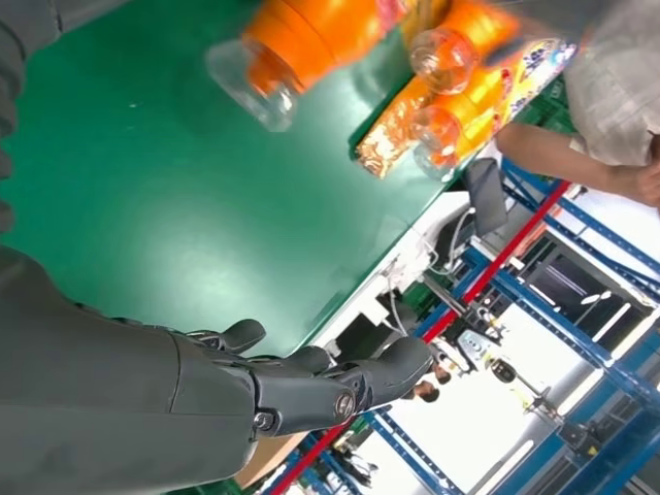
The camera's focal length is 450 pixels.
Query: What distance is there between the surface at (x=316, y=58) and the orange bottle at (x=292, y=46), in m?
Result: 0.016 m
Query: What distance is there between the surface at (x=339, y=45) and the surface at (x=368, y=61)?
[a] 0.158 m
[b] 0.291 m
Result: a
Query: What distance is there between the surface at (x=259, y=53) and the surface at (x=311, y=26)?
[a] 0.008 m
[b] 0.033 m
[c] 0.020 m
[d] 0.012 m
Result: b
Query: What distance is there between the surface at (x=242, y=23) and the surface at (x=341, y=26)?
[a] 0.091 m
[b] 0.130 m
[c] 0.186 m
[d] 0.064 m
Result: d
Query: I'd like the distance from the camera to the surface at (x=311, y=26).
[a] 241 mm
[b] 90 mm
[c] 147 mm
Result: a
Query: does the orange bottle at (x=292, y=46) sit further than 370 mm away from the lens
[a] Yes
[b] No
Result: b
